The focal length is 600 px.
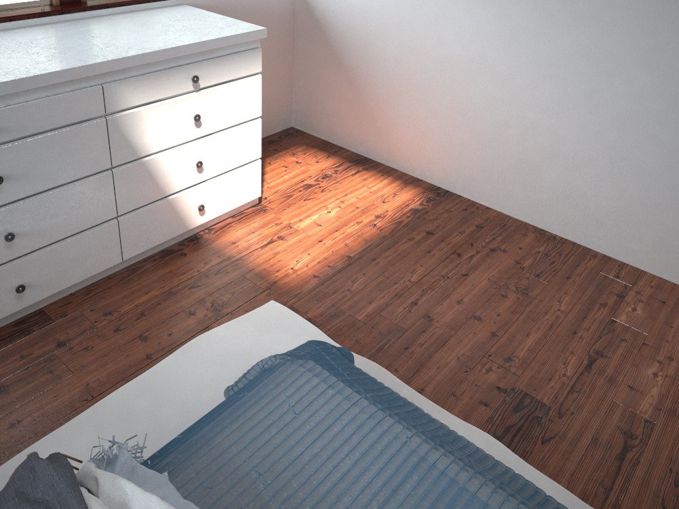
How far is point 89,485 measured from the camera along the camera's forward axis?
4.27 feet

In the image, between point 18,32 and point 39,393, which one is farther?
point 18,32

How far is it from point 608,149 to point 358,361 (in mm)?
1416

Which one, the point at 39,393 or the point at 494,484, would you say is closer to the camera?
the point at 494,484

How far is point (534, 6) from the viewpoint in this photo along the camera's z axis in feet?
8.01

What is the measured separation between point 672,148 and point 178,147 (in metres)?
1.99

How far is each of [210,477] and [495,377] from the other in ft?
3.53

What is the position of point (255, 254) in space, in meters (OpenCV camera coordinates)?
(-0.36, 0.00, 2.60)

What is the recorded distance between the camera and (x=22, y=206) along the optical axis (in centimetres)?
197

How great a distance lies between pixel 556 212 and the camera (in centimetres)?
282

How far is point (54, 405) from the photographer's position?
191cm

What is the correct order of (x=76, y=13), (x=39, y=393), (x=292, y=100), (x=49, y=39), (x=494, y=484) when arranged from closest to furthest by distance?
(x=494, y=484), (x=39, y=393), (x=49, y=39), (x=76, y=13), (x=292, y=100)

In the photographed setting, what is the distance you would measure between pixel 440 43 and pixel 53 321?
207 centimetres

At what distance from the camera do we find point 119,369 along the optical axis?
204 cm

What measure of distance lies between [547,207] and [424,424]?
158 cm

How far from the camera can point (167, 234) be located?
2.53 metres

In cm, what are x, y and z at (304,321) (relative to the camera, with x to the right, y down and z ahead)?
(-13, 24, 226)

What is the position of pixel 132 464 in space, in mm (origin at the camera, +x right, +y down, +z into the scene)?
(-444, 443, 1377)

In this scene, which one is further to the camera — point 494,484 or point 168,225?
point 168,225

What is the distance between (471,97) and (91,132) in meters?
1.75

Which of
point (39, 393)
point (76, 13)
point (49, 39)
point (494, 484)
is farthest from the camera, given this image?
point (76, 13)

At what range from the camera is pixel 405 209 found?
2979 millimetres

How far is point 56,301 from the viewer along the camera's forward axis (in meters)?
2.28
